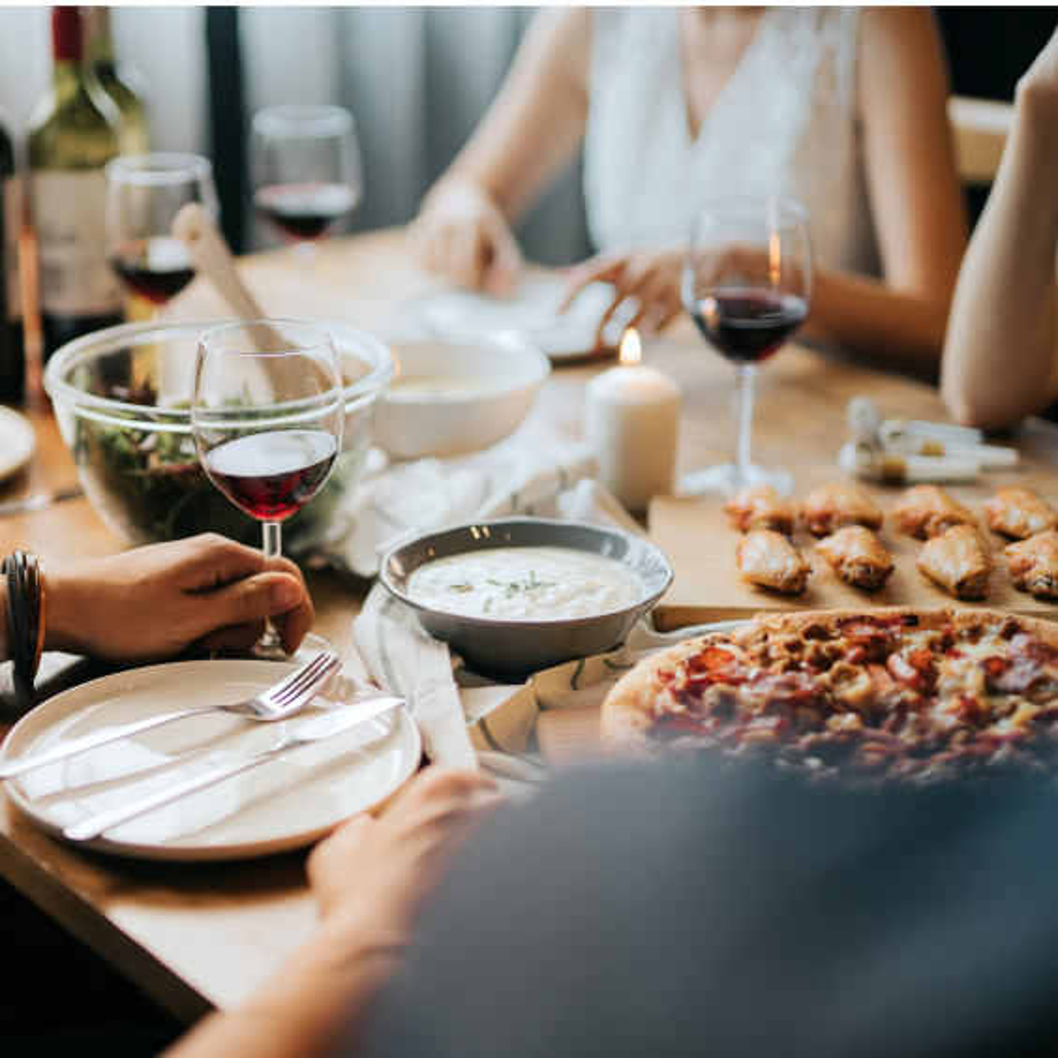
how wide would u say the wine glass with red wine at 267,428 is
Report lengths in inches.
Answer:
Measured across, the wine glass with red wine at 267,428 comes to 3.2 inches.
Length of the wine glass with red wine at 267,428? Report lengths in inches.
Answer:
Based on the photo, the length of the wine glass with red wine at 267,428 is estimated at 7.4 inches.
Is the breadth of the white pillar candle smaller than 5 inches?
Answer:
Yep.
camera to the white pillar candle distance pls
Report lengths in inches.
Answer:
From where the picture was taken, the white pillar candle is about 48.4 inches away.
